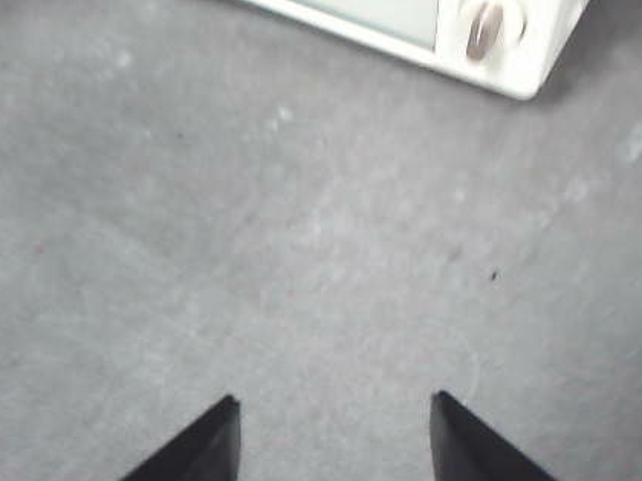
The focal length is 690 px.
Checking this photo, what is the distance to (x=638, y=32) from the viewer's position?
0.450 metres

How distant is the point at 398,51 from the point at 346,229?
0.120 meters

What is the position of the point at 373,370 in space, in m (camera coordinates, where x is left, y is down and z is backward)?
(-0.027, 0.068, -0.356)

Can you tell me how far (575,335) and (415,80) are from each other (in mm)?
192

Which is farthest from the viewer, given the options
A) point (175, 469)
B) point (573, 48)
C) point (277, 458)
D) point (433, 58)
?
point (573, 48)

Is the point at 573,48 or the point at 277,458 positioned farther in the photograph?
the point at 573,48

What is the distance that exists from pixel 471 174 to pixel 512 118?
0.162 ft

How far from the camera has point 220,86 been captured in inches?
18.01

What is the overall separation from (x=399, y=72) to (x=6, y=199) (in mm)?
259

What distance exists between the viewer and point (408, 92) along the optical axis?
443 millimetres

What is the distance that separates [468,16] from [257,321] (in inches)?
7.86

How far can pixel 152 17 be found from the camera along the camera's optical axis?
0.493 meters

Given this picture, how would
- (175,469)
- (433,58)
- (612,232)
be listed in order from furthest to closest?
(433,58)
(612,232)
(175,469)

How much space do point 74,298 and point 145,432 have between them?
0.301 ft

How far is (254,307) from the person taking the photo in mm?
379

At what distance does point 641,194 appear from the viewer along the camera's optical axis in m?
0.392

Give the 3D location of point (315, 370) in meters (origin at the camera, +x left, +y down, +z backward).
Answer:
(0.003, 0.068, -0.359)

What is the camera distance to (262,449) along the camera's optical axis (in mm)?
341

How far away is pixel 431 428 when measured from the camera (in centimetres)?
12.6

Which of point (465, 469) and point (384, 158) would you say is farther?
point (384, 158)

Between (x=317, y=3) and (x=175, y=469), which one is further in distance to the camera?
(x=317, y=3)

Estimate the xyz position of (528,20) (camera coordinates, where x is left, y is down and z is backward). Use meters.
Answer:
(-0.106, -0.113, -0.353)

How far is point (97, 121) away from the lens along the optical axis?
45.2 cm
